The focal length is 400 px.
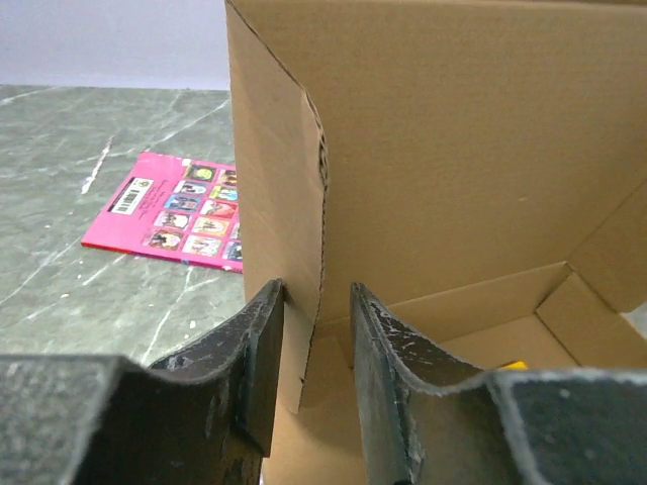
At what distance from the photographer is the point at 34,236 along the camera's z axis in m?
0.352

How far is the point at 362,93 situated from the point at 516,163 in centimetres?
9.6

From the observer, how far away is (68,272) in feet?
1.081

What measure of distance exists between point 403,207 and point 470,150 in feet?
0.125

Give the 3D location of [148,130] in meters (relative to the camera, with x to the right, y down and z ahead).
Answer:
(-0.211, -0.139, 0.477)

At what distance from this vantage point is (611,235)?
0.902ft

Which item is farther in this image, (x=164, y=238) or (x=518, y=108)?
(x=164, y=238)

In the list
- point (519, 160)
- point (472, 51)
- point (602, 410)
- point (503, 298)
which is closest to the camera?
point (602, 410)

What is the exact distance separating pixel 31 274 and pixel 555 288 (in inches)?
17.14

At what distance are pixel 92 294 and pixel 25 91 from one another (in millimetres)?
370

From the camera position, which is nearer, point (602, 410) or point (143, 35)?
point (602, 410)

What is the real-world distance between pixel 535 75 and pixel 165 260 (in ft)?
0.999

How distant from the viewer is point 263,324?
4.08 inches

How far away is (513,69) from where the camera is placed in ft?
0.487

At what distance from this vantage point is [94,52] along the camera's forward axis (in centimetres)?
52.6

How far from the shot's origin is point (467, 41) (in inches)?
5.30

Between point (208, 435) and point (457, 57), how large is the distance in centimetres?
13.9

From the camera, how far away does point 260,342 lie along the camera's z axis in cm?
9.6

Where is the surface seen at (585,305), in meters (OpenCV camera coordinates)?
(0.205, 0.047, 0.304)

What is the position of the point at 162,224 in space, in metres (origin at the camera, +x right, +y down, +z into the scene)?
(-0.149, -0.019, 0.367)

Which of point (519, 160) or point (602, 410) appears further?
point (519, 160)

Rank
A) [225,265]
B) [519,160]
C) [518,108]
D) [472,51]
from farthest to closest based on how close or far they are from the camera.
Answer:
[225,265] > [519,160] > [518,108] > [472,51]

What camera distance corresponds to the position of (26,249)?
0.342m
